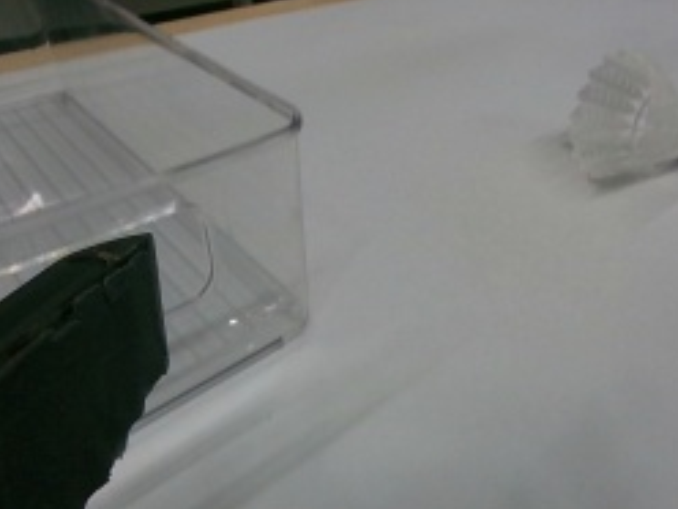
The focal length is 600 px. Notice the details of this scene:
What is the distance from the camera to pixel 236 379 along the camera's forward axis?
19.4cm

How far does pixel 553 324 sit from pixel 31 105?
31.0cm

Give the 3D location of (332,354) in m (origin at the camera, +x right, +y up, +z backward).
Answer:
(-0.002, -0.033, -0.201)

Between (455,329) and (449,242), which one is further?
(449,242)

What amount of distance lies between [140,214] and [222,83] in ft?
0.208

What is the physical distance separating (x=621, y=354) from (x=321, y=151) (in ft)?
0.580

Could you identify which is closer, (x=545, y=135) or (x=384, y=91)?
(x=545, y=135)

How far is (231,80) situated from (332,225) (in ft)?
0.293

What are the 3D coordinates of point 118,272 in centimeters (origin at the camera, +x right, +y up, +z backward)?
(-2.9, -0.2, -8.2)

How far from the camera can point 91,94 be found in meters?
0.320

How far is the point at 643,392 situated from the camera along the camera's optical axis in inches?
7.25

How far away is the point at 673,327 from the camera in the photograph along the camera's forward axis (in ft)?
0.676

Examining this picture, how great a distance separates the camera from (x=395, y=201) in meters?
0.272

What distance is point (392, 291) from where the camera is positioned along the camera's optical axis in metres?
0.224

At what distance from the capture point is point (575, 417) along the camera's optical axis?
0.179m

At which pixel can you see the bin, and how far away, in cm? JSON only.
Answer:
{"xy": [25, 184], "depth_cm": 28.8}

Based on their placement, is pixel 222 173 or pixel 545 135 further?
pixel 545 135

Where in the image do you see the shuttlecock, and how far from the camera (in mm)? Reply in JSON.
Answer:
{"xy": [643, 119], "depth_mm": 260}

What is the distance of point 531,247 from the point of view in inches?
9.57
